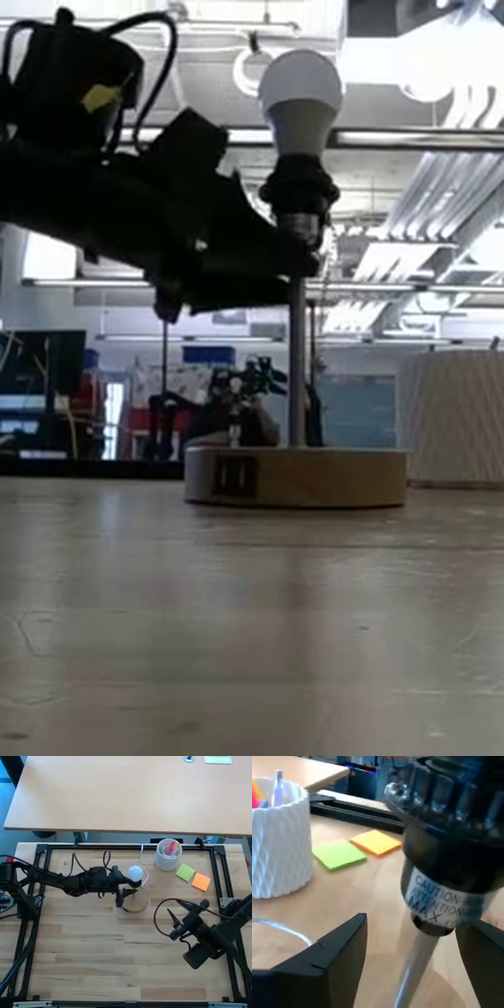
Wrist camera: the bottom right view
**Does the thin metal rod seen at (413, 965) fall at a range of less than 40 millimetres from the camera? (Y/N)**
N.

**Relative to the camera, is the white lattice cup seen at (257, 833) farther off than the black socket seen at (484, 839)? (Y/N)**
Y.

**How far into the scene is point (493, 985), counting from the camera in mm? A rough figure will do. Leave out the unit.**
72

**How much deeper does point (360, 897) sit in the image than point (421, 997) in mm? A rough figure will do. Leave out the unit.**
109

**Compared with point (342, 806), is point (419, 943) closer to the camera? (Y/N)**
Y.

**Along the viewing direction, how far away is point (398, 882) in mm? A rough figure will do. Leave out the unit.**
371

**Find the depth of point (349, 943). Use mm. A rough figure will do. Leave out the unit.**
75

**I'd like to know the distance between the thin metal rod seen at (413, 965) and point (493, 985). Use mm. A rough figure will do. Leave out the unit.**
32

